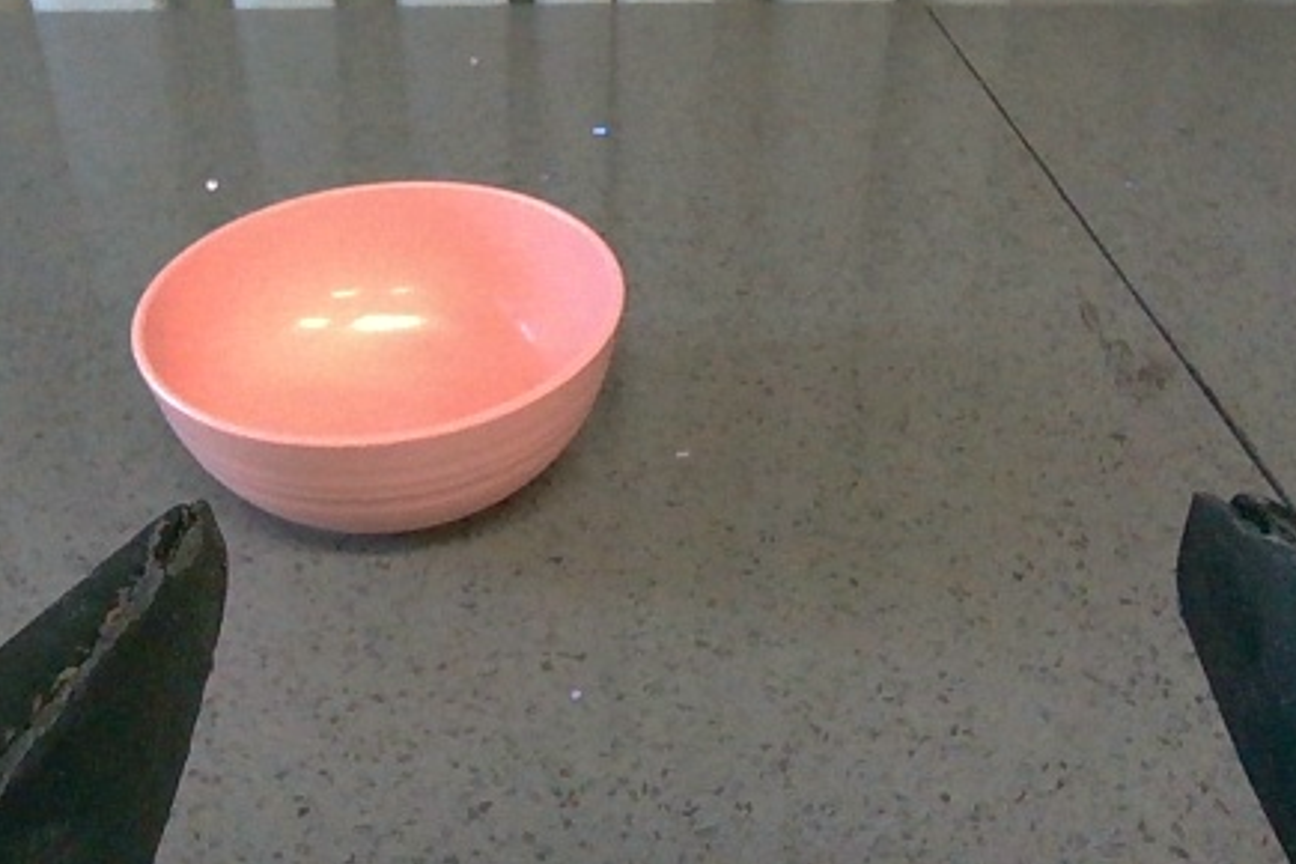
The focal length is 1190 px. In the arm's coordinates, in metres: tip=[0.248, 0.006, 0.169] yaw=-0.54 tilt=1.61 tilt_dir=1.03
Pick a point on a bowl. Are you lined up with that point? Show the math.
Bowl: pixel (382, 350)
Where the gripper would land if lowered straight down: below the picture
Error right in the picture ~ -0.076 m
Error up in the picture ~ 0.251 m
Picture right, in the arm's axes = (cos(yaw), sin(yaw)) = (cos(-0.54), sin(-0.54)) = (0.858, -0.514)
Picture up, in the arm's axes = (-sin(yaw), cos(yaw)) = (0.514, 0.858)
Move = error right * picture right + error up * picture up = -0.076 * (0.858, -0.514) + 0.251 * (0.514, 0.858) = (0.064, 0.254) m
New position = tip + move = (0.248, 0.006) + (0.064, 0.254) = (0.312, 0.260) m
Length of the move = sqrt(0.064**2 + 0.254**2) = 0.262 m
Lined up (within 0.02 m)? 0.262 >= 0.02, so no
